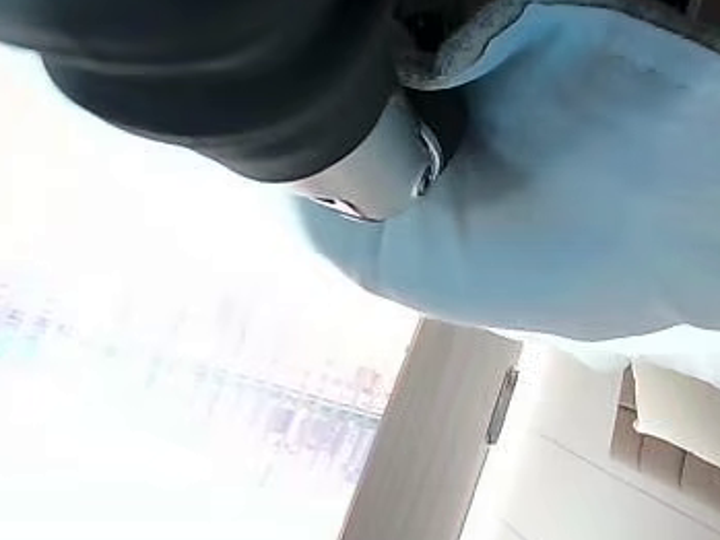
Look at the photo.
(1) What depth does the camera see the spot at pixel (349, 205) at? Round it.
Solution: About 11 cm.
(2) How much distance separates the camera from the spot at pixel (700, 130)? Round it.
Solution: About 11 cm.
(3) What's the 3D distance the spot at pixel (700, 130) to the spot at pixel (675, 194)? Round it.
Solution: About 2 cm.
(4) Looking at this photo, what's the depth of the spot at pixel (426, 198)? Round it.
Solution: About 14 cm.
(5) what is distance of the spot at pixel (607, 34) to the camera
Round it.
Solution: About 10 cm.
